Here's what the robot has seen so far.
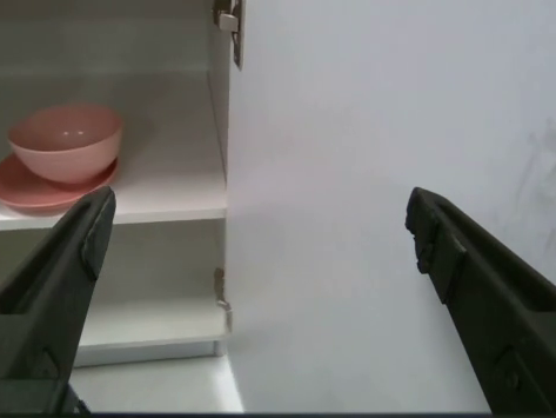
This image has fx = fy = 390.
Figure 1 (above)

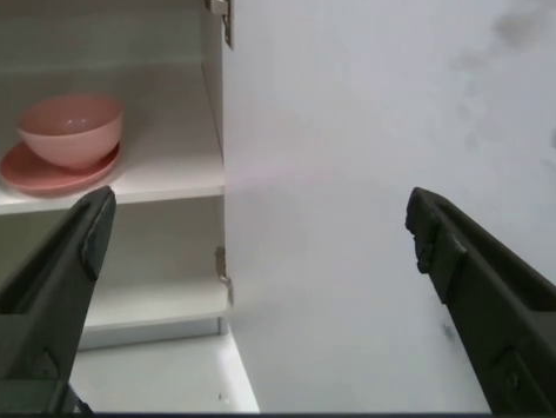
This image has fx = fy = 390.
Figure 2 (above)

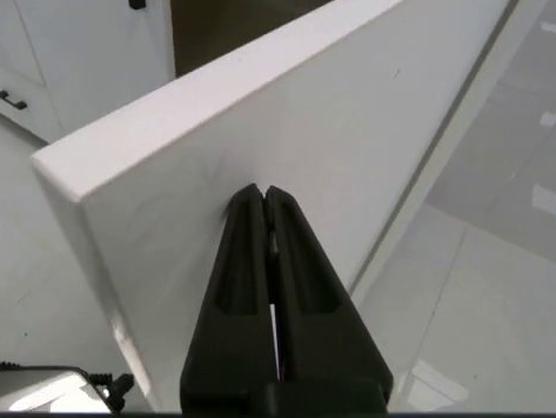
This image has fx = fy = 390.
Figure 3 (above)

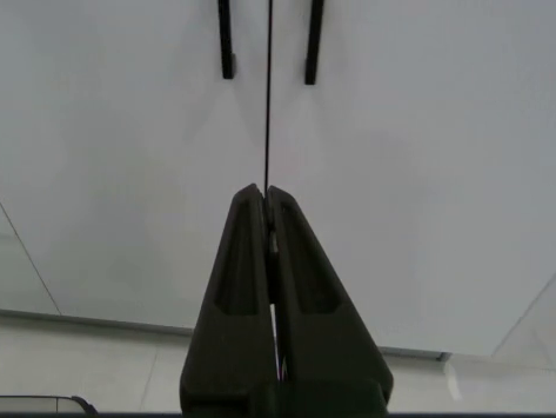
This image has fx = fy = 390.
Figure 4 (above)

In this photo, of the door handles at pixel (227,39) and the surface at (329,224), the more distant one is the surface at (329,224).
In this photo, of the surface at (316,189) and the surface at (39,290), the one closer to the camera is the surface at (316,189).
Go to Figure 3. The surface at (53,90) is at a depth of 85.9 centimeters.
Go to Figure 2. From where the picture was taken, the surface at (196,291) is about 70.2 centimeters away.
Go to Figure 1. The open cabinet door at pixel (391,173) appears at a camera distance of 18.4 centimeters.
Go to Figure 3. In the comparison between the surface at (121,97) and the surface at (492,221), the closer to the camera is the surface at (121,97).
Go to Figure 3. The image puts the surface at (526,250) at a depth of 105.6 centimeters.
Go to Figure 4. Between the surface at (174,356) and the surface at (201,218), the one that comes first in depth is the surface at (201,218).
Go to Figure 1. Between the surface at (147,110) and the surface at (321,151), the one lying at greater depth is the surface at (147,110).
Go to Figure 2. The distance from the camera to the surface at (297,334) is 37.9 centimeters.
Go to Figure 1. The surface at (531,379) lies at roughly 7.5 centimeters from the camera.
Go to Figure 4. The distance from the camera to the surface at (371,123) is 40.5 centimeters.
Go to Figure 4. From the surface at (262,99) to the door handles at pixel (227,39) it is 7.8 centimeters.
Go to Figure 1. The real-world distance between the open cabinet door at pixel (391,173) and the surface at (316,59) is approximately 8.8 centimeters.
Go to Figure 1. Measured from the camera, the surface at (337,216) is 23.6 centimeters away.
